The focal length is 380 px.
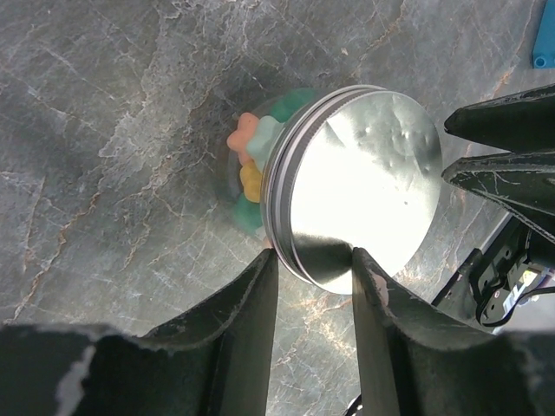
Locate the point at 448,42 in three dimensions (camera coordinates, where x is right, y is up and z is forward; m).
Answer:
(0.116, 0.112, 0.242)

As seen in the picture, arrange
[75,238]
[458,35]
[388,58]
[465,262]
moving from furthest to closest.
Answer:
[465,262]
[458,35]
[388,58]
[75,238]

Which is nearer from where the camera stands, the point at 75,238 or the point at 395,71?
the point at 75,238

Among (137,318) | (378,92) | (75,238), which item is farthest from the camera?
(137,318)

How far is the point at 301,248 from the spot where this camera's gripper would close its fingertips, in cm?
2.1

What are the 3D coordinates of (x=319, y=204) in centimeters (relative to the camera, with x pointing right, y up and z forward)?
(1.5, 0.1, 12.9)

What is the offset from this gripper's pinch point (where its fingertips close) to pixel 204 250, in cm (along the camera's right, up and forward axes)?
(-4.9, -0.2, 3.8)

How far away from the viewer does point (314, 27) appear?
18.8 centimetres

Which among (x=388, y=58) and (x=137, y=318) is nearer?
(x=137, y=318)

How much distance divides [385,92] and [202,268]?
11.7 cm

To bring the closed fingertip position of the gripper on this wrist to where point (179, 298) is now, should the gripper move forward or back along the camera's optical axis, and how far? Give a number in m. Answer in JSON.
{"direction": "forward", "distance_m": 0.037}

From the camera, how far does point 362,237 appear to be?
0.470 feet

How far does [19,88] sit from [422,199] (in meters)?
0.155

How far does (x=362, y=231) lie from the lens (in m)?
0.142

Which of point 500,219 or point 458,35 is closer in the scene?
point 458,35

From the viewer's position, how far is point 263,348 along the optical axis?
0.104m

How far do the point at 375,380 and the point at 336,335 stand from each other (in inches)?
7.20

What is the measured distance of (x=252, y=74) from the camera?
17.8cm

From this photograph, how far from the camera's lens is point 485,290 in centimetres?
33.8

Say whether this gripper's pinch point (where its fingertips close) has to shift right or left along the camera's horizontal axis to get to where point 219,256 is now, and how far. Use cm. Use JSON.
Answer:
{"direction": "left", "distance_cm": 4.3}

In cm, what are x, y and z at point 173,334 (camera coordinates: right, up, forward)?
(-1.9, -2.4, 7.3)

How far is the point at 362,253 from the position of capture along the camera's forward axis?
132 millimetres

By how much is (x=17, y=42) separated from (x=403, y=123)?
0.445ft

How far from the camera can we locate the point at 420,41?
9.00 inches

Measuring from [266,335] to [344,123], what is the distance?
7.2cm

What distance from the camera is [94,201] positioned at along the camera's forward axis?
157 mm

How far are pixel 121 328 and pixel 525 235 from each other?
0.359 m
